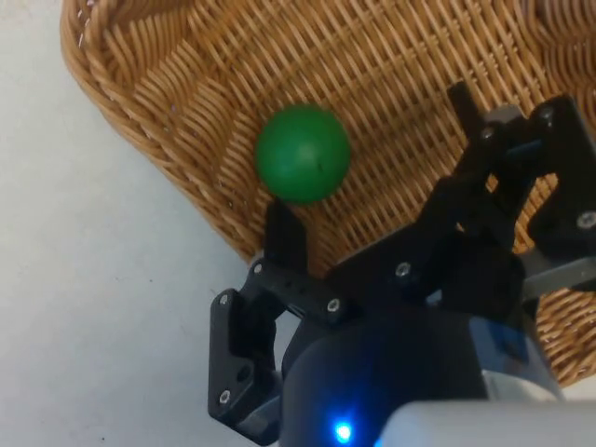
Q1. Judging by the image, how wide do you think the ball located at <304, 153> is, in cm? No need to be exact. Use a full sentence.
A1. The width of the ball located at <304, 153> is 4 centimeters.

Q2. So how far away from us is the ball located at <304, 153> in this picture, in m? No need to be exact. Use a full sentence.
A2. Measured from the camera, the ball located at <304, 153> is 0.25 meters away.

